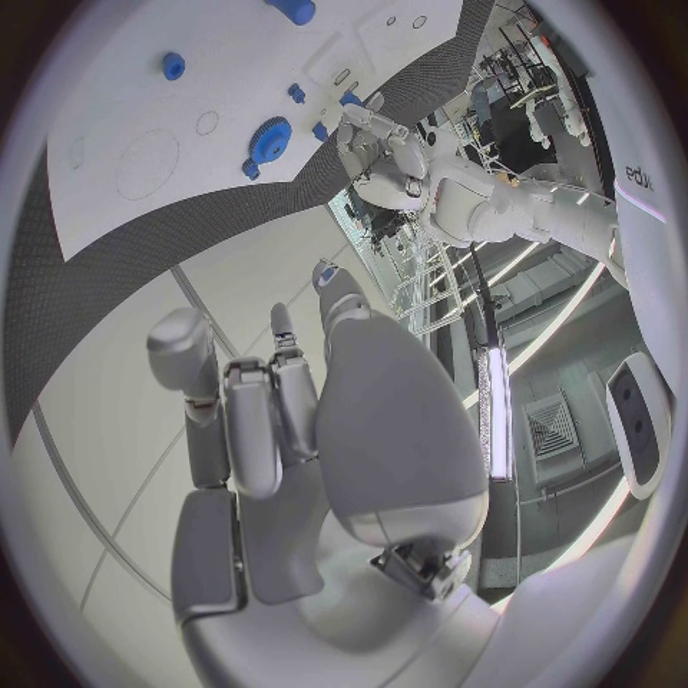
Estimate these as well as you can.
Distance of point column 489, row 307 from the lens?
62.1 cm
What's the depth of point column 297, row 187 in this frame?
41.2 cm
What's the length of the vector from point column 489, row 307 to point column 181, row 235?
92.6 cm
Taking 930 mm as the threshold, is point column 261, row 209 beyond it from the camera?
no
